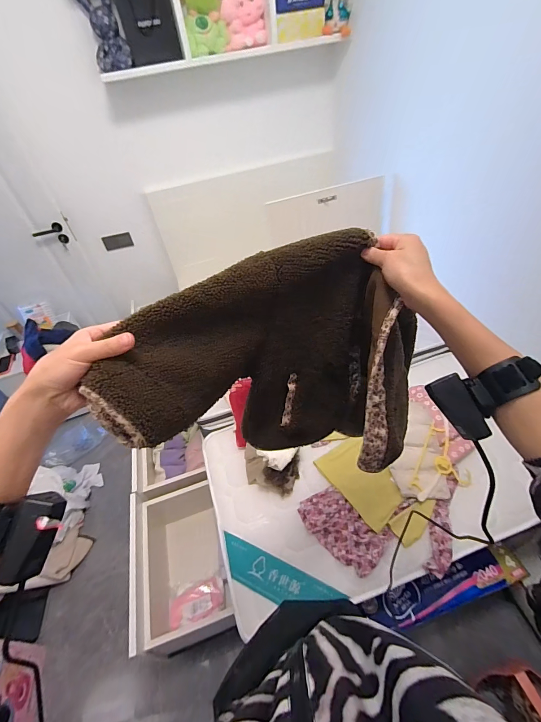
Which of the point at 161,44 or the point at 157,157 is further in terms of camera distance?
the point at 157,157

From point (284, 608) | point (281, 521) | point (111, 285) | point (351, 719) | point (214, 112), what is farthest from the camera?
point (111, 285)

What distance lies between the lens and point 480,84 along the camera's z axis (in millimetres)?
1324

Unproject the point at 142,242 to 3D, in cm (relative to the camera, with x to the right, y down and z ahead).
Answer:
(-78.5, -72.5, 194.9)

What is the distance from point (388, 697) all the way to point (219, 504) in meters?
0.874

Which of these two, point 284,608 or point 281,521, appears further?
point 281,521

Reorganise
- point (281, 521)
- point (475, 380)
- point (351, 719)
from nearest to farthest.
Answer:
1. point (351, 719)
2. point (475, 380)
3. point (281, 521)

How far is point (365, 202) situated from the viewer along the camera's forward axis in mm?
1422

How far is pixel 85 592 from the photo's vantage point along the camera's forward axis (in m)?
1.325

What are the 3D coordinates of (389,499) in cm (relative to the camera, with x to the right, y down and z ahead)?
(36.5, 42.3, 97.5)

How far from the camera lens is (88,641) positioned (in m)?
1.185

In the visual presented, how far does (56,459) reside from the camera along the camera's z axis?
1.687 metres

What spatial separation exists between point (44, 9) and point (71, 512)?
82.59 inches

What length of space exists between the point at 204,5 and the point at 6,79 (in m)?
0.890

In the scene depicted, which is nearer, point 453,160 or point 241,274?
point 241,274

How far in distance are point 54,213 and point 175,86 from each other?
2.832 feet

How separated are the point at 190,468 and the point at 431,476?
3.073 feet

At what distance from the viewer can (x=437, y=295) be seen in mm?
340

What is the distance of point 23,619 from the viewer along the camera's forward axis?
1.216 m

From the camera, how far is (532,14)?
1.161 meters

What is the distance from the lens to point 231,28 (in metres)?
1.439

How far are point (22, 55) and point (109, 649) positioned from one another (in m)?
2.361

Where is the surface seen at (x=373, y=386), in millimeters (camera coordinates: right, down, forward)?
(132, 32, 407)
